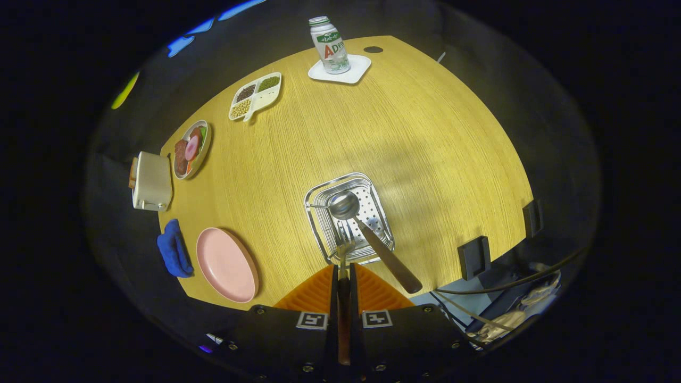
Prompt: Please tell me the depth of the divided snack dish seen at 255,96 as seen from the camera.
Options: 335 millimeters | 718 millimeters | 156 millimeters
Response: 335 millimeters

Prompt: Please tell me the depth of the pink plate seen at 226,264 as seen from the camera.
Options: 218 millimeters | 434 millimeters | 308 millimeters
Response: 308 millimeters

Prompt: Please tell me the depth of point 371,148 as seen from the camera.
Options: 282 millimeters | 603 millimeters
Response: 282 millimeters

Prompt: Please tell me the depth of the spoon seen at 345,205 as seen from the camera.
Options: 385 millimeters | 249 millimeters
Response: 249 millimeters

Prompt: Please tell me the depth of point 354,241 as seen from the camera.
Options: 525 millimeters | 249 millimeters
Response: 249 millimeters

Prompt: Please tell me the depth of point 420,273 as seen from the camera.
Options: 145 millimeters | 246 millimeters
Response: 246 millimeters

